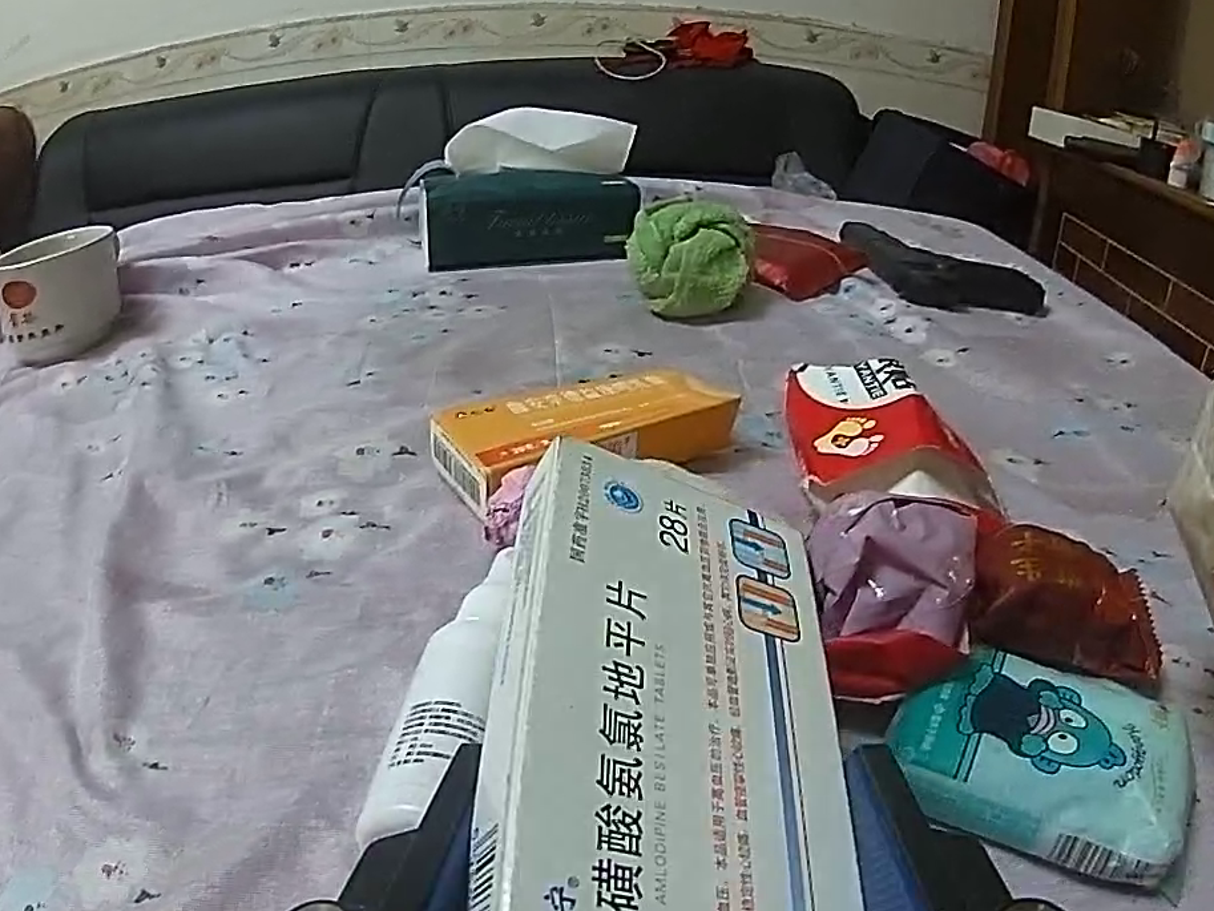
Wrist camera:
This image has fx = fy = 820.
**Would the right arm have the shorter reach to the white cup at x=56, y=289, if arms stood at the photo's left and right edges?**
no

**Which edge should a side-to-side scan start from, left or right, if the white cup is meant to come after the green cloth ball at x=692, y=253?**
right

